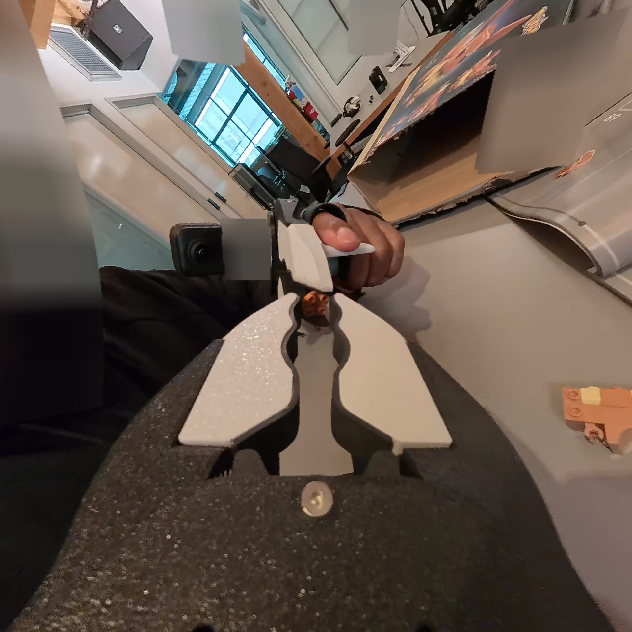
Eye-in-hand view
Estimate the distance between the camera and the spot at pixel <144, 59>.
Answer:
around 3312mm
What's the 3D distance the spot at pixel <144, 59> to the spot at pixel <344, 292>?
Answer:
around 4937mm
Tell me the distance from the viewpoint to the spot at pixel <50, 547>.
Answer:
around 176mm
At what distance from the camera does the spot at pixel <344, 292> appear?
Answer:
around 225mm
